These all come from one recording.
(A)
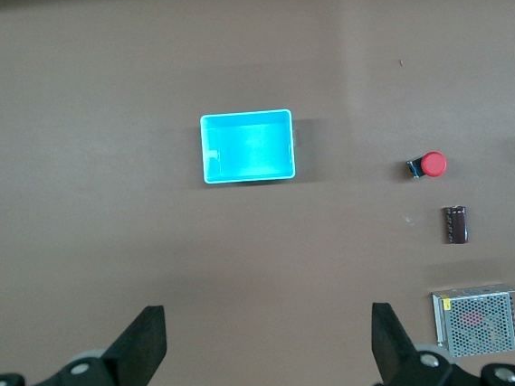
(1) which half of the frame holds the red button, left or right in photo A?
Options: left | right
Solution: right
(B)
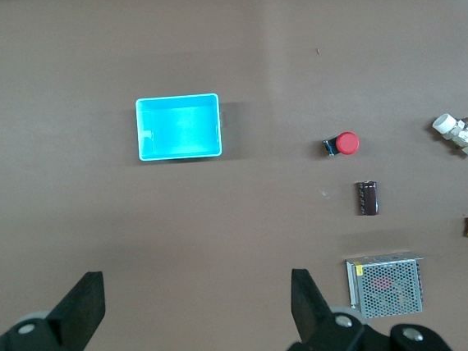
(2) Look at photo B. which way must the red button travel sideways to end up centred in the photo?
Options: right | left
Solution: left
